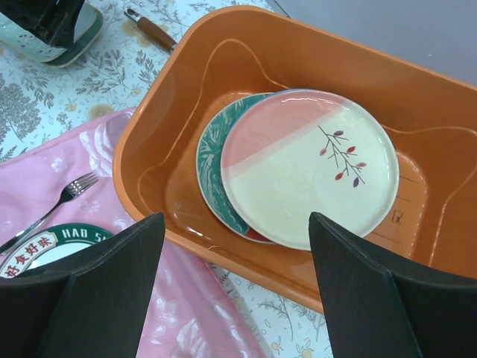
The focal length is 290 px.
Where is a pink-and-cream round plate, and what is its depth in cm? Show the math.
Location: (307, 151)
Edges: (224, 188), (393, 146)
Apparent size = sqrt((393 - 224)**2 + (188 - 146)**2) = 174 px
Physical size ~ 20.8 cm
Depth = focal length * physical size / apparent size = 290 * 20.8 / 174 = 34.7 cm
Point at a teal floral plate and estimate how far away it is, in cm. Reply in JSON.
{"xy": [211, 142], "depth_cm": 40.2}
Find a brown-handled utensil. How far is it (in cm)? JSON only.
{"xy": [153, 31], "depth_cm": 49.8}
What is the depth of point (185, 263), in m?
0.37
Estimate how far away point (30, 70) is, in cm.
49.9
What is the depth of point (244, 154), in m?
0.36
